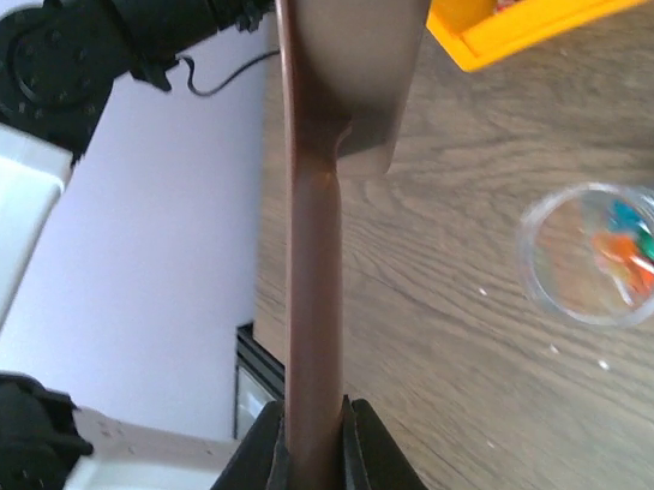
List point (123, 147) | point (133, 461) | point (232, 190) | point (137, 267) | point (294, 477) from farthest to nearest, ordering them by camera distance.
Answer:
point (232, 190) > point (137, 267) > point (123, 147) > point (133, 461) > point (294, 477)

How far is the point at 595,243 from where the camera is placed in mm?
310

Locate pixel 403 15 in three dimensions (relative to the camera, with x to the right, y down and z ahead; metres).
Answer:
(0.013, -0.040, 0.083)

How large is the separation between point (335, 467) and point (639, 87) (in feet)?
1.008

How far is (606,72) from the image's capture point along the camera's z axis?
29.7 centimetres

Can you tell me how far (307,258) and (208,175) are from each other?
2.075 feet

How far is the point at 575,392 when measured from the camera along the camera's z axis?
33.0 centimetres

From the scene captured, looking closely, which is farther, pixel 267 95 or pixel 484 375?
pixel 267 95

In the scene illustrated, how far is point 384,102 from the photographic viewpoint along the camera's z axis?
101 millimetres

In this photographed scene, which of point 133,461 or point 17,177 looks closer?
point 17,177

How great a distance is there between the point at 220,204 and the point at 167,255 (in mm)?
108

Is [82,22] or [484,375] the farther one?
[484,375]

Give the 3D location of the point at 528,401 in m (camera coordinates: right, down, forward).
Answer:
(0.154, 0.120, 0.360)

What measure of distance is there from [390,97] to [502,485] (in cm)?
39.0

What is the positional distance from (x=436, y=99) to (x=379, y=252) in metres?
0.157

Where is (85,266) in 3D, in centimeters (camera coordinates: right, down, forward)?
(-32.4, 2.8, 61.2)

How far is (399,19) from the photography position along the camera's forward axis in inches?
3.29

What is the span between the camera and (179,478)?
0.379 m

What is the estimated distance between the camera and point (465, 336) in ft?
1.322

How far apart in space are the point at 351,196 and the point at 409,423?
0.241 m

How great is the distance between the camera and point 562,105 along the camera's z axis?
12.61 inches

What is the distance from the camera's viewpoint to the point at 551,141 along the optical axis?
1.077 feet

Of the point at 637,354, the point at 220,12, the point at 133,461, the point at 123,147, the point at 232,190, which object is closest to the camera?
the point at 220,12
